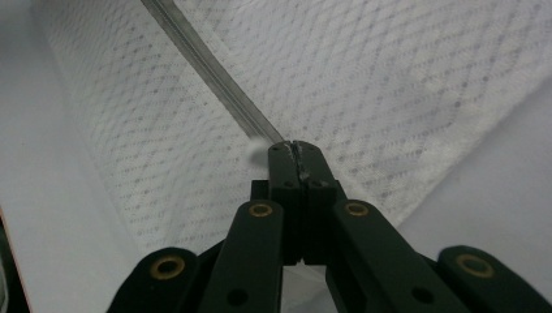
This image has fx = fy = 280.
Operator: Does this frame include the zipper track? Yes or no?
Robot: Yes
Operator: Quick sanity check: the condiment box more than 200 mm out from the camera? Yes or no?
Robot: I can't tell, because I don't see any condiment box.
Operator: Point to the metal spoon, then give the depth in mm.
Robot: The camera can't see the metal spoon from here.
